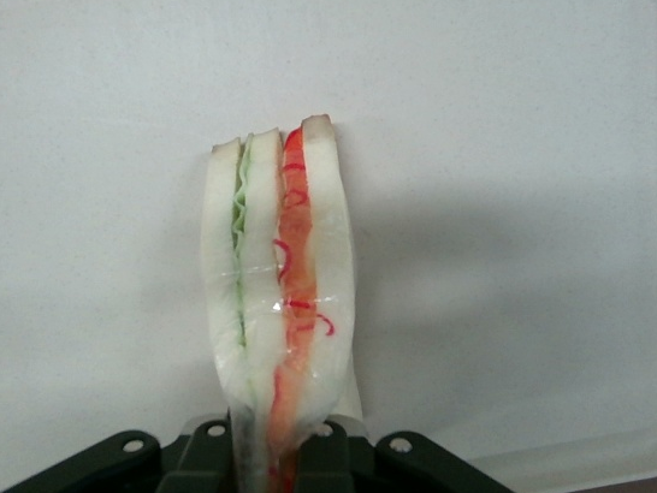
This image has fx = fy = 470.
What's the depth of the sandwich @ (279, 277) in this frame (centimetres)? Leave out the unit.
13.7
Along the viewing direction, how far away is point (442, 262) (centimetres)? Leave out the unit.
20.6
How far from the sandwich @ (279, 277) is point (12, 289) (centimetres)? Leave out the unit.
13.9
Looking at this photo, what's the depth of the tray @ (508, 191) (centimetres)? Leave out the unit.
20.1
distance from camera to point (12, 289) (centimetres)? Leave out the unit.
19.9
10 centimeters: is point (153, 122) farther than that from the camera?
Yes.
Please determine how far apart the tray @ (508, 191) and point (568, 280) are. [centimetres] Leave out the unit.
5.0
